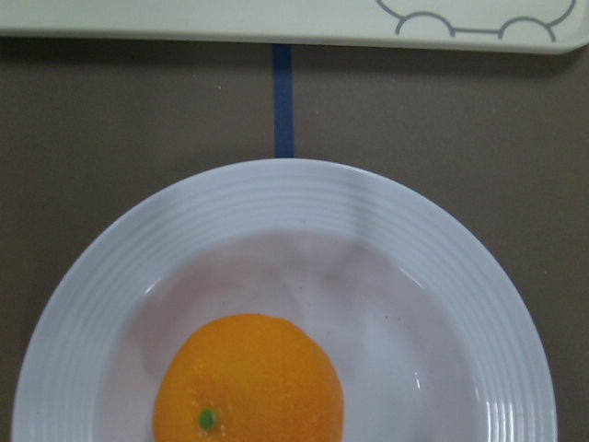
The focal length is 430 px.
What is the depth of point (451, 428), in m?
0.194
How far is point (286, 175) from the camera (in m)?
0.193
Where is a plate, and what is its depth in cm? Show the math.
Location: (329, 248)
Edges: (50, 300), (521, 300)
Size in the image = 521 - 50 = 471 px
True size: about 20.1 cm
Depth = focal length * true size / size in the image = 430 * 20.1 / 471 = 18.4 cm
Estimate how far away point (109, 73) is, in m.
0.221
